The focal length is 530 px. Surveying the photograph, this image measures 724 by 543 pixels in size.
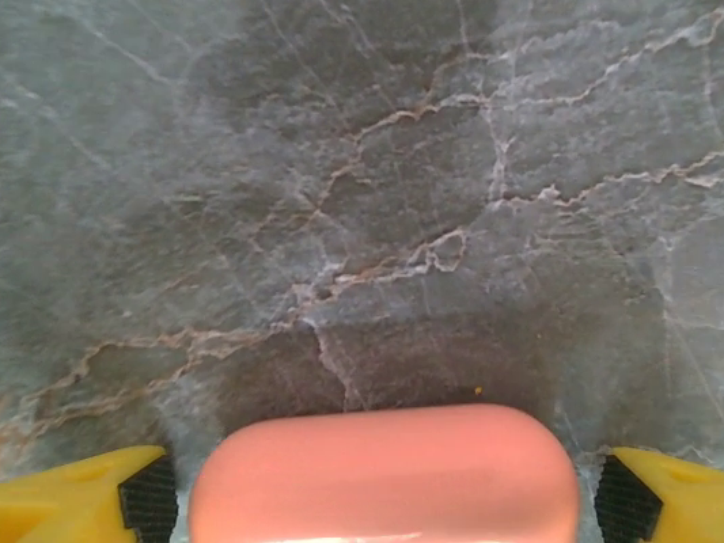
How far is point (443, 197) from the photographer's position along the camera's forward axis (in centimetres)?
7.5

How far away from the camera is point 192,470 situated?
95 millimetres

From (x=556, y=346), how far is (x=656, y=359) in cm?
1.7

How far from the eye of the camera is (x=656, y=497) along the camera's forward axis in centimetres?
7.2

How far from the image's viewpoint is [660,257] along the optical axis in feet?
0.256

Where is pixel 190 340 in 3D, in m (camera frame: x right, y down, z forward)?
(-0.027, 0.011, 0.085)

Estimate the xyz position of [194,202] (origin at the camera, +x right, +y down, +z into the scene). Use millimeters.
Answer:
(-24, -10, 76)

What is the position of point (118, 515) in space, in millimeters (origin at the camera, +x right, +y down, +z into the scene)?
(-34, 35, 76)

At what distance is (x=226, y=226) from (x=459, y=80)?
0.125 feet

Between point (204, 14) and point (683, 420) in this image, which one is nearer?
point (204, 14)

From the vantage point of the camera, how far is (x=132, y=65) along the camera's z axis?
0.069 metres

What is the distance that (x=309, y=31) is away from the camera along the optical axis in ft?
0.220

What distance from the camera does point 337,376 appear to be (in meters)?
0.087

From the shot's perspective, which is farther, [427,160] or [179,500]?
[179,500]

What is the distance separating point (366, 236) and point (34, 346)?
5.6 centimetres

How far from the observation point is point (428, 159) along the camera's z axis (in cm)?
7.3

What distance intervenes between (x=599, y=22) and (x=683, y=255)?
37 millimetres

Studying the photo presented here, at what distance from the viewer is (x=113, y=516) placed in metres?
0.075

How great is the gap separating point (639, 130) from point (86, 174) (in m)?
0.077

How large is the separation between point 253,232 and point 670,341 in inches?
2.68
